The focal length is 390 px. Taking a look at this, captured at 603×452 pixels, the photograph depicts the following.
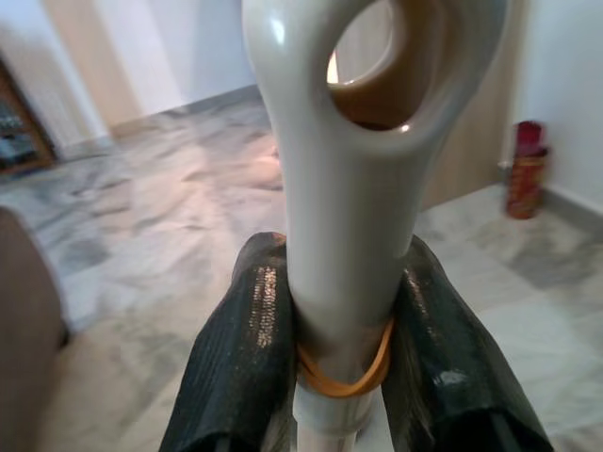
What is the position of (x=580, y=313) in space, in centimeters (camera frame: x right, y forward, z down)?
(66.6, 92.7, 21.7)

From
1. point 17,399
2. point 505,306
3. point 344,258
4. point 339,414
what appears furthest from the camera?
point 505,306

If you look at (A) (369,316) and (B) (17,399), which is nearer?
(A) (369,316)

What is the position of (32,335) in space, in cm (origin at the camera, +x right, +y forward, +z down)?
(-63.2, 88.2, 25.9)

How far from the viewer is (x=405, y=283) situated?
0.067 metres

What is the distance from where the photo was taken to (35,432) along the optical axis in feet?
2.670

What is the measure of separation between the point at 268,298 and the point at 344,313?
0.52 inches

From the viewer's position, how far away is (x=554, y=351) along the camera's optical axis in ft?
2.902

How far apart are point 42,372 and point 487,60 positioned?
1097mm

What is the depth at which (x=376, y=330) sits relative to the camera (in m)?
0.069

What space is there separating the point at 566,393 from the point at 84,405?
114.3cm

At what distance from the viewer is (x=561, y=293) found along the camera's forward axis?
0.971 metres

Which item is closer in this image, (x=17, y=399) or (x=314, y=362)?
(x=314, y=362)

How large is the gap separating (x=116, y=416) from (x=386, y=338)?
42.16 inches

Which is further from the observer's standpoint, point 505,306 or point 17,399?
point 505,306

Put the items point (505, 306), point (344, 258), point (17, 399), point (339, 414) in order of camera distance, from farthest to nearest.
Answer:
point (505, 306)
point (17, 399)
point (339, 414)
point (344, 258)

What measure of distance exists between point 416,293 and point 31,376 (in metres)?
1.048

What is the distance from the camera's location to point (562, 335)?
2.954 feet

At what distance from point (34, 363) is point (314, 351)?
1.042 metres

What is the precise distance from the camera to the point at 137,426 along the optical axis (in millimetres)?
893

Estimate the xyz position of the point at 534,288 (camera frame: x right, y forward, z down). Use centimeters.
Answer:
(59.5, 99.5, 16.9)

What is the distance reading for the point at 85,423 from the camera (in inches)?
36.30

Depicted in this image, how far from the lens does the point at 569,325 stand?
913mm
